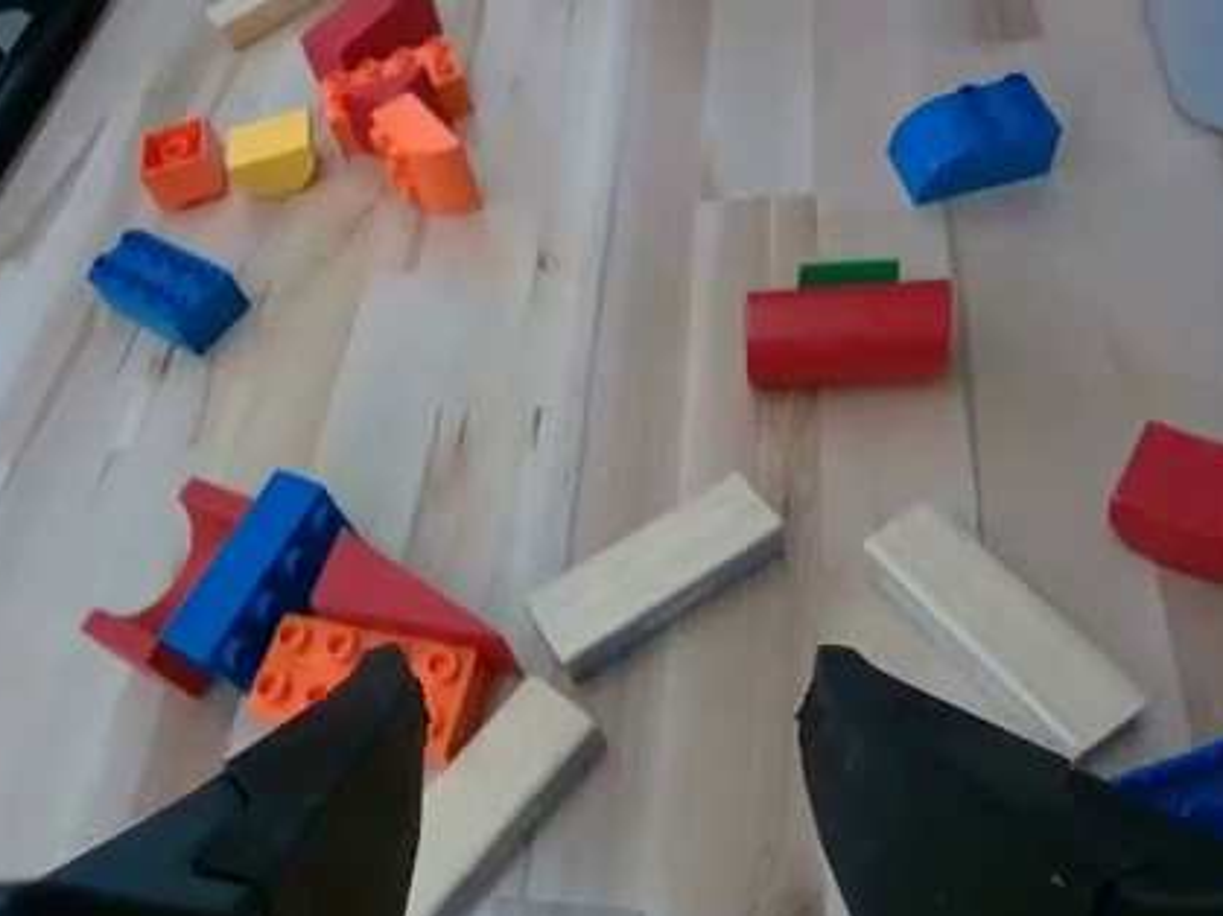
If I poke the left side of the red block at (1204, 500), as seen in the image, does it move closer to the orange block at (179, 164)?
No
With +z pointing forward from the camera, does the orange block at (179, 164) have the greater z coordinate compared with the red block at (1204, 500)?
Yes
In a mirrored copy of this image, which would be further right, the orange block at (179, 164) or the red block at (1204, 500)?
The orange block
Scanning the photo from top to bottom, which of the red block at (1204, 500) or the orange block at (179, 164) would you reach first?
The orange block
